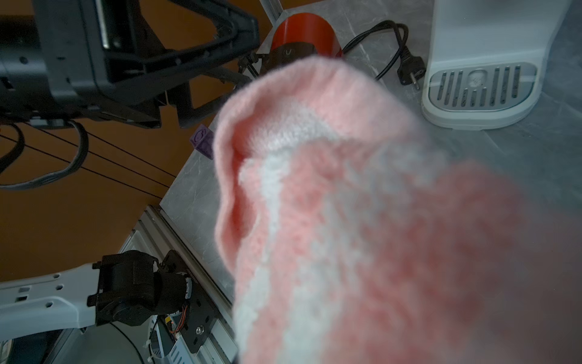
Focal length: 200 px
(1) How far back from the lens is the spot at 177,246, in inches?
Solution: 18.3 in
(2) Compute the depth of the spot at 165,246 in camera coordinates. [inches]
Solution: 19.2 in
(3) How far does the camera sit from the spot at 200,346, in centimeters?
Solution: 33.5 cm
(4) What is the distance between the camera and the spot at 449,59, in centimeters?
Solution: 29.8 cm
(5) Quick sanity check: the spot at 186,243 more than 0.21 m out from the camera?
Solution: Yes
